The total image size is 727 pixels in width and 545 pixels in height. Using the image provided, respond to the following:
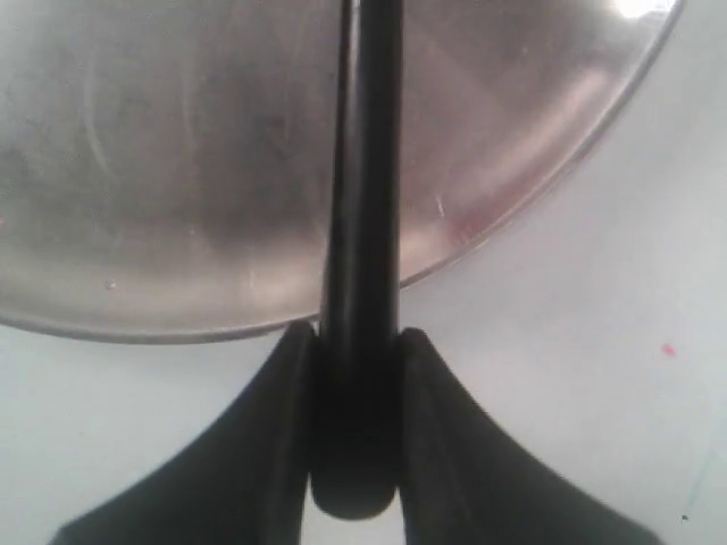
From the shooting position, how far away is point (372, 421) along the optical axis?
0.110 metres

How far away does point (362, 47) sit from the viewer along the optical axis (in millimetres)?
116

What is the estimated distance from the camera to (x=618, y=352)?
0.173 metres

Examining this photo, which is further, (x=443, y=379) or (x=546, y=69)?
(x=546, y=69)

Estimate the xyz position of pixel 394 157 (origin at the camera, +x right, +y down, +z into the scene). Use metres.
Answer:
(0.007, -0.019, 0.117)

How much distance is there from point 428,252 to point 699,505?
0.432 ft

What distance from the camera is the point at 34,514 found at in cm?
15.8

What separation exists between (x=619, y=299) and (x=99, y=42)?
159 millimetres

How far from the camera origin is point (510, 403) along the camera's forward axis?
17.0 cm

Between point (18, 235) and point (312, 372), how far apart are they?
0.284ft

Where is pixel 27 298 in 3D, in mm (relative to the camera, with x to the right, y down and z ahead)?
(-82, 12, 139)

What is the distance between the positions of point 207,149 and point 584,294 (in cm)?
11.6

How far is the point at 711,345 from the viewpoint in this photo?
0.177 meters

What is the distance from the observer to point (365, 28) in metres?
0.117

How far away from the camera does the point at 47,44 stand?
0.134 m

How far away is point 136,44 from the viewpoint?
0.137m

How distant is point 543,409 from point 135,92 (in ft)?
0.478

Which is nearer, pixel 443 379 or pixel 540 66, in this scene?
pixel 443 379

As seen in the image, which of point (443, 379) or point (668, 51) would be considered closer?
point (443, 379)

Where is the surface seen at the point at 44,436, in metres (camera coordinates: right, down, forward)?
(-0.087, 0.052, 0.156)
